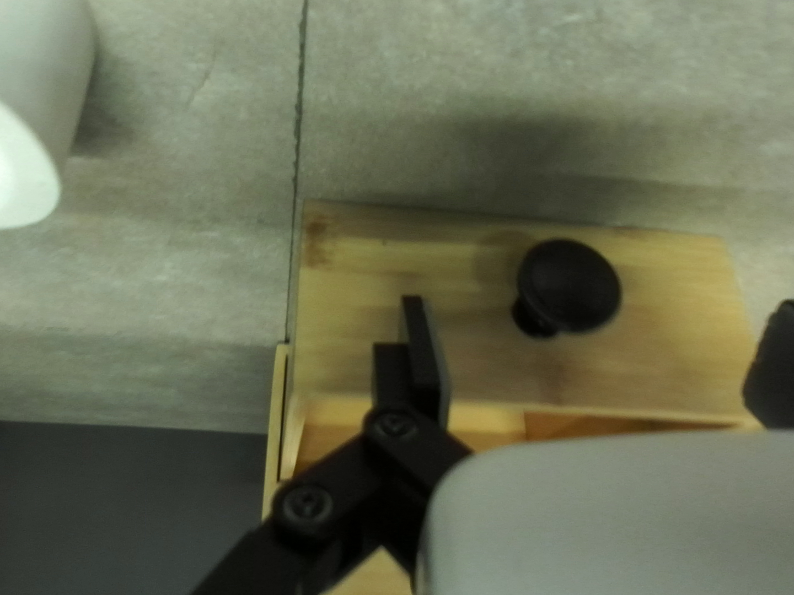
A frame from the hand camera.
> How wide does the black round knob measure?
Around 1.1 inches.
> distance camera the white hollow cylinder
Around 4.4 inches.
